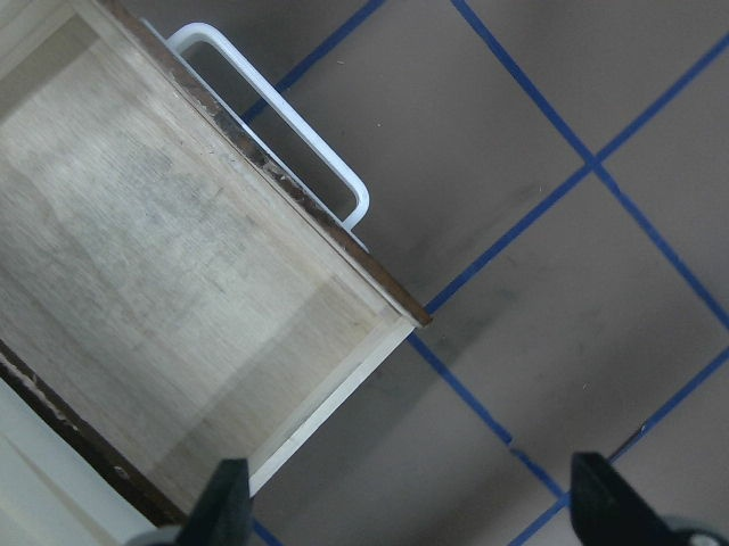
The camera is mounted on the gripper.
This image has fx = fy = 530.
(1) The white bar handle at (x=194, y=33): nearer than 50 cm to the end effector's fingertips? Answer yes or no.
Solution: yes
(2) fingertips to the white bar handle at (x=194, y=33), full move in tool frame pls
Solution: 12.5 cm to the left, 19.7 cm up, 20.0 cm forward
